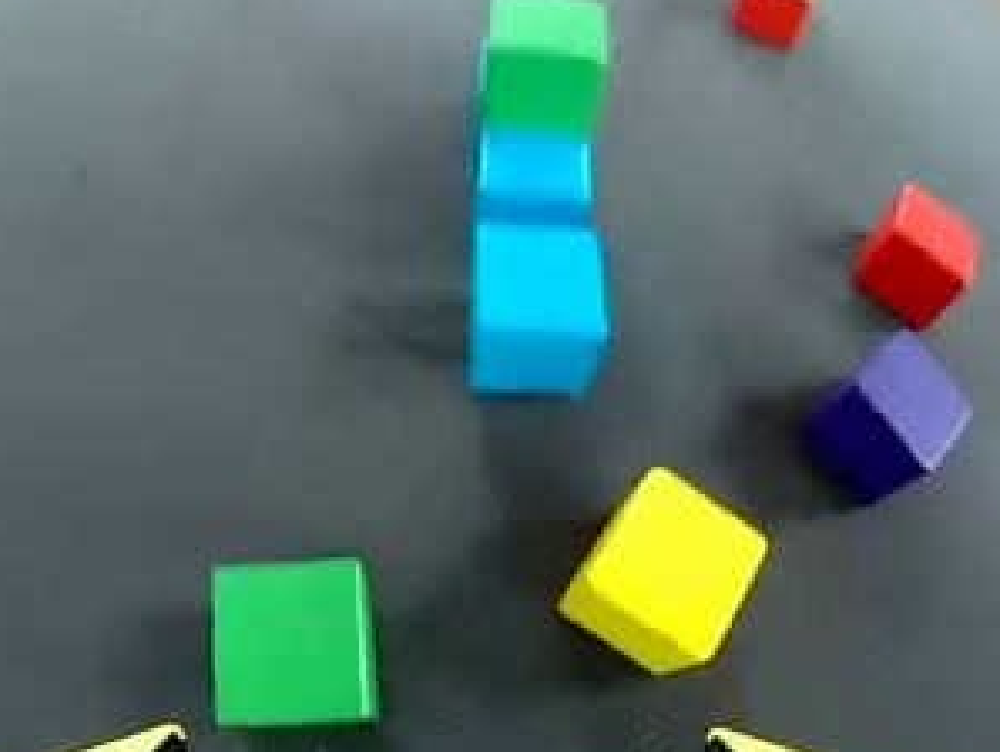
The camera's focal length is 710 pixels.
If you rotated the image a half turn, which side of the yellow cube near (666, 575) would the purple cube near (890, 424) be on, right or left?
left
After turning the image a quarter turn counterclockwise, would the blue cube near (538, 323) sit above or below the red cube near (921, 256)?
below
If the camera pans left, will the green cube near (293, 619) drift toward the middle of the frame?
yes
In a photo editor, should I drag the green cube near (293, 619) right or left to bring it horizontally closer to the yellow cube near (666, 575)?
right
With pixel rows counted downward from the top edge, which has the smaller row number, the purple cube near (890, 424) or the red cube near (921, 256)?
the red cube
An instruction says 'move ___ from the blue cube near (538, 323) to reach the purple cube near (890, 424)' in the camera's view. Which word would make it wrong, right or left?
left
